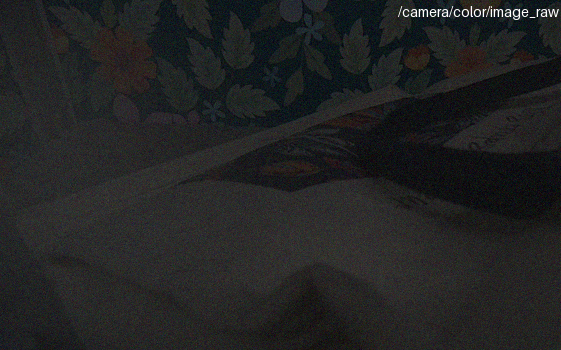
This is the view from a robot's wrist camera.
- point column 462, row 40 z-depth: 52.2 cm
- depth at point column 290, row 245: 12.1 cm
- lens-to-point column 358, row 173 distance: 15.7 cm
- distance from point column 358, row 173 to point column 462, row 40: 46.4 cm
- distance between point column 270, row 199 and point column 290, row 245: 2.7 cm
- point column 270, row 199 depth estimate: 14.6 cm
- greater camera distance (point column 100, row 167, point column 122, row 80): point column 122, row 80
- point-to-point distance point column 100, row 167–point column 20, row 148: 17.6 cm
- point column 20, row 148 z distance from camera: 62.3 cm
